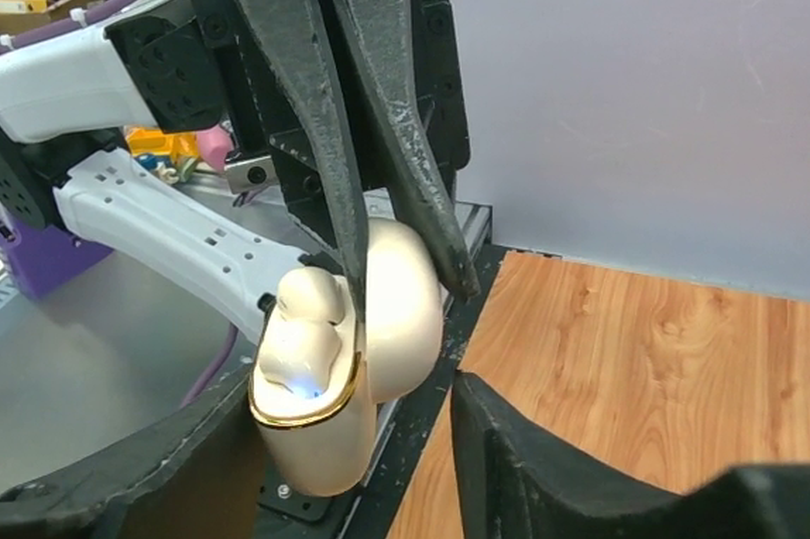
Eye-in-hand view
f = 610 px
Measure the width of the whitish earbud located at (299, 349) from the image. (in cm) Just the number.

1.4

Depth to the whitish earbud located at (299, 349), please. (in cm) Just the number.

11.5

